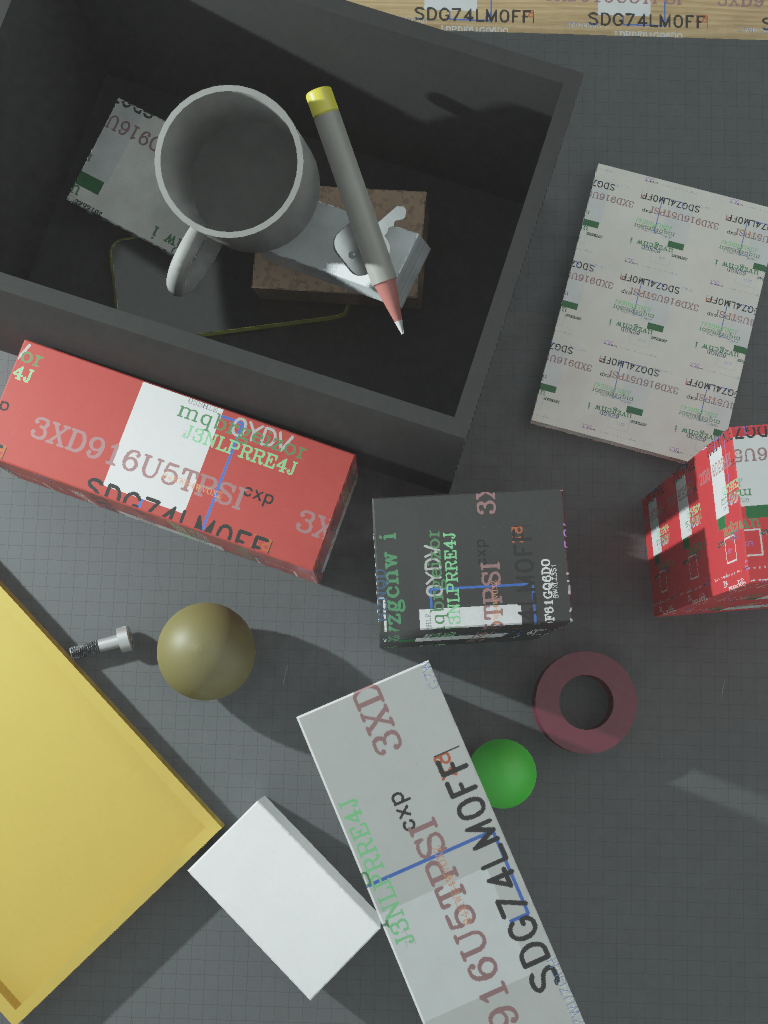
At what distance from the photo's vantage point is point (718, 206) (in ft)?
2.780

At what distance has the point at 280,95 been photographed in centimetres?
81.3

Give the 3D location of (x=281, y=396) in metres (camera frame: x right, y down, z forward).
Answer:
(-0.053, -0.060, 0.704)

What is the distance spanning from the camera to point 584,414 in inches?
32.57

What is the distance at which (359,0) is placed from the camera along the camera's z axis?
167.4cm

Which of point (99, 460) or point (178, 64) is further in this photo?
point (178, 64)

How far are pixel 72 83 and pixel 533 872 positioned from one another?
0.545m

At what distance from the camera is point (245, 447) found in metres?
0.757

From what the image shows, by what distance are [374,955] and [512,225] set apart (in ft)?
1.483

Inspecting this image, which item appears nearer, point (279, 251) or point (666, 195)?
point (279, 251)

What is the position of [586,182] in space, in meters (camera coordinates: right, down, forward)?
(0.129, -0.209, 0.859)

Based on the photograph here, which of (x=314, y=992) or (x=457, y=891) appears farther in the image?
(x=314, y=992)

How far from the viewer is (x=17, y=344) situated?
80.3 cm

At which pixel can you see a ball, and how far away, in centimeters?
(206,651), 75.8 centimeters

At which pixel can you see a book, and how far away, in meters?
[654,316], 0.837 meters

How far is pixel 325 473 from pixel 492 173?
22.0 cm

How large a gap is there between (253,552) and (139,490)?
7.2 cm

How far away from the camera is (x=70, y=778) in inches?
31.50

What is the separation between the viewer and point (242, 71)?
2.615 feet
